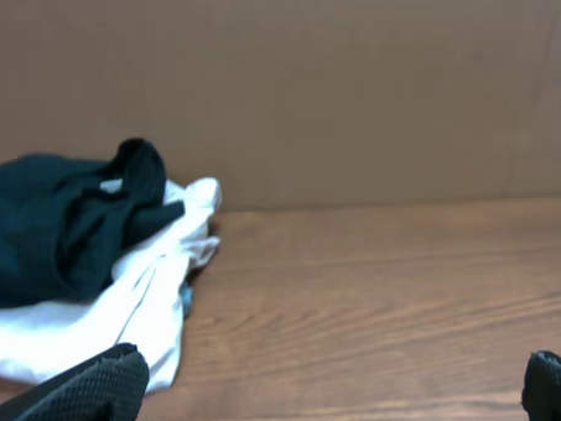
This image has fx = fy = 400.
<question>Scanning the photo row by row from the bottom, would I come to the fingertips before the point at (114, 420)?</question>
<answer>No.</answer>
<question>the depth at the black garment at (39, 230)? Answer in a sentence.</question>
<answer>As far as I can tell, the black garment at (39, 230) is 31 centimetres from the camera.</answer>
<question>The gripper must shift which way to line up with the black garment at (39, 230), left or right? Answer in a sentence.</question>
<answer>For alignment with the black garment at (39, 230), the direction of travel is left.</answer>
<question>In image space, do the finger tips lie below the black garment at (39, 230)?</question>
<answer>Yes.</answer>
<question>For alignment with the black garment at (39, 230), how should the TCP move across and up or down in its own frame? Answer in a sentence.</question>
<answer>The in-plane displacement from the gripper axis to the black garment at (39, 230) amounts to 23 centimetres to the left and 7 centimetres down.</answer>
